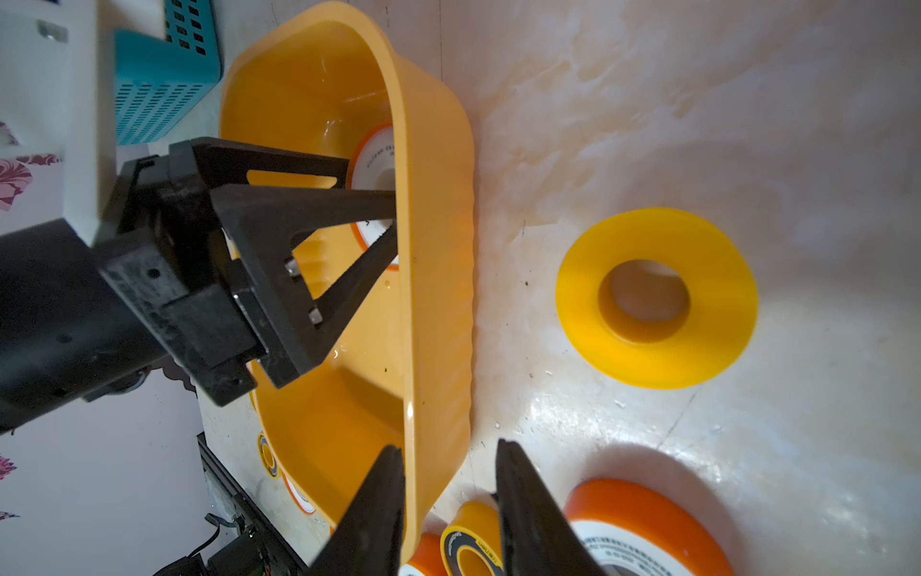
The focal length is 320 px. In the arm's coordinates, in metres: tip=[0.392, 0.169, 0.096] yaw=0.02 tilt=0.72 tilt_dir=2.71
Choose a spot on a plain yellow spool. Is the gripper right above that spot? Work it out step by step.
Plain yellow spool: pixel (669, 354)
Where the gripper would land: (557, 366)
Offset right in the picture ≈ 0.045 m
Offset up in the picture ≈ 0.024 m
Picture right, in the arm's axes = (cos(yaw), sin(yaw)) = (cos(0.02), sin(0.02)) = (1.000, 0.020)
Picture up, in the arm's axes = (-sin(yaw), cos(yaw)) = (-0.020, 1.000)
Move = offset right × picture right + offset up × picture up = 0.045 × (1.000, 0.020) + 0.024 × (-0.020, 1.000) = (0.045, 0.025) m
Goal = tip + move = (0.392, 0.169) + (0.045, 0.025) = (0.437, 0.194) m
Length of the move = √(0.045² + 0.025²) = 0.051 m
Lined up (within 0.02 m)? 0.051 ≥ 0.02, so no
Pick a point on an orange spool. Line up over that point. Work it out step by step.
Orange spool: pixel (634, 531)
Where the gripper would land: (557, 366)
Offset right in the picture ≈ 0.041 m
Offset up in the picture ≈ -0.048 m
Picture right, in the arm's axes = (cos(yaw), sin(yaw)) = (cos(0.02), sin(0.02)) = (1.000, 0.020)
Picture up, in the arm's axes = (-sin(yaw), cos(yaw)) = (-0.020, 1.000)
Move = offset right × picture right + offset up × picture up = 0.041 × (1.000, 0.020) + (-0.048) × (-0.020, 1.000) = (0.042, -0.047) m
Goal = tip + move = (0.392, 0.169) + (0.042, -0.047) = (0.434, 0.122) m
Length of the move = √(0.042² + (-0.047)²) = 0.063 m
Lined up before the move (within 0.02 m)? 0.063 ≥ 0.02, so no
